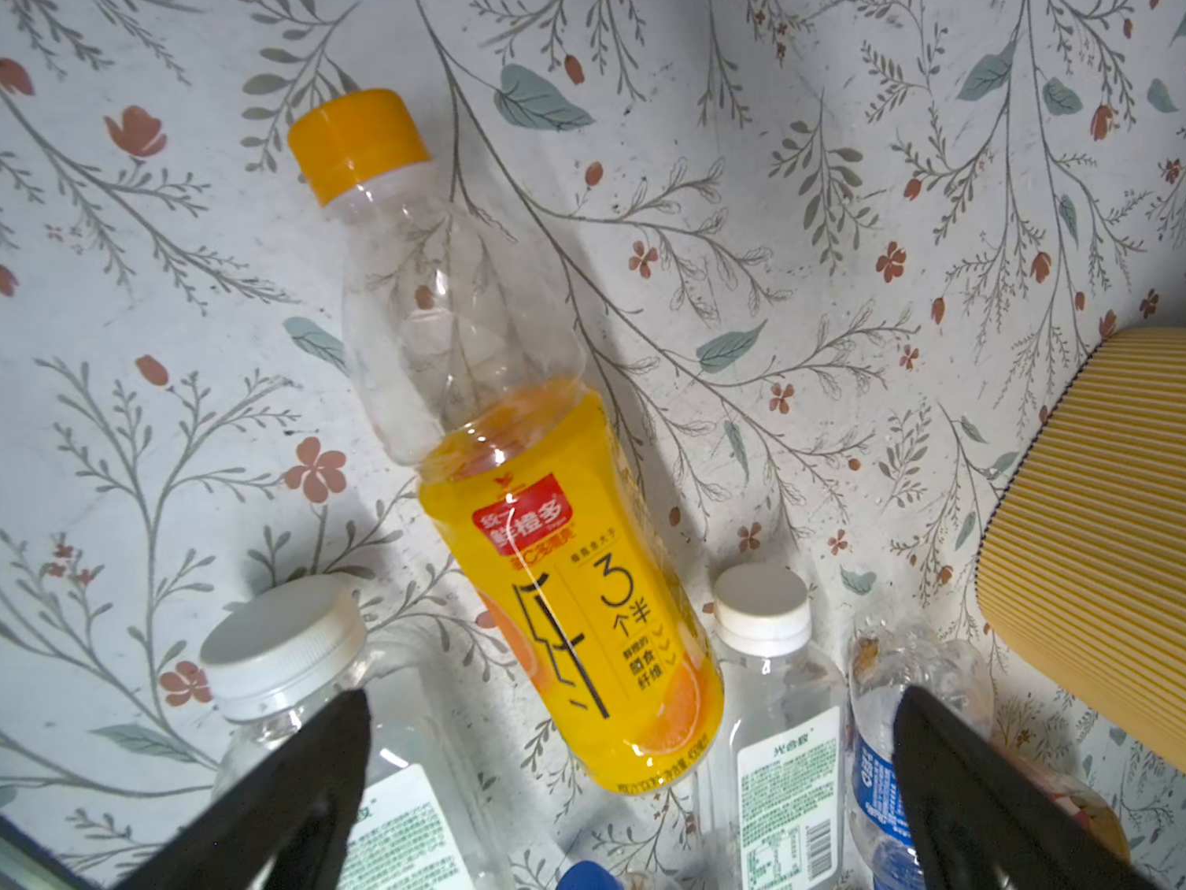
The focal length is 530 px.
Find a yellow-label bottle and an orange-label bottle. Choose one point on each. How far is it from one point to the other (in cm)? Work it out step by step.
Yellow-label bottle: at (452, 402), depth ≈ 14.3 cm
Orange-label bottle: at (541, 524), depth ≈ 14.2 cm
Difference across the image ≈ 3.9 cm
Depth difference = 14.3 − 14.2 = 0.1 cm
Straight-line distance = √(difference across the image² + depth difference²) = √(3.9² + 0.1²) = 3.9 cm
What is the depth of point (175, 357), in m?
0.156
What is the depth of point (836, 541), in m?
0.269
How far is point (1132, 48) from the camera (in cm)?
27.4
